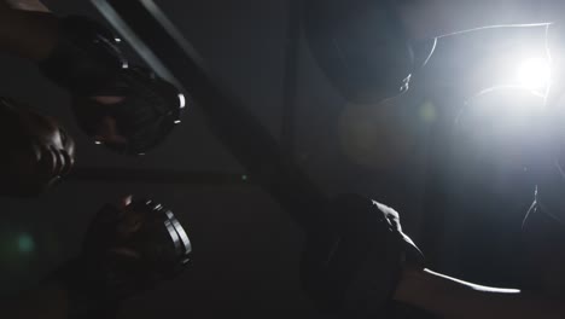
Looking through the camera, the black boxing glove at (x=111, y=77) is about 1.34 m away.
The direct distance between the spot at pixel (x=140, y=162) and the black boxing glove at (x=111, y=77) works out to 0.59 m.
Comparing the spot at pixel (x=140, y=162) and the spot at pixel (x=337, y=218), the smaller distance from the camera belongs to the spot at pixel (x=337, y=218).
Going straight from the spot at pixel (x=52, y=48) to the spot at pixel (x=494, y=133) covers 1.05 m.
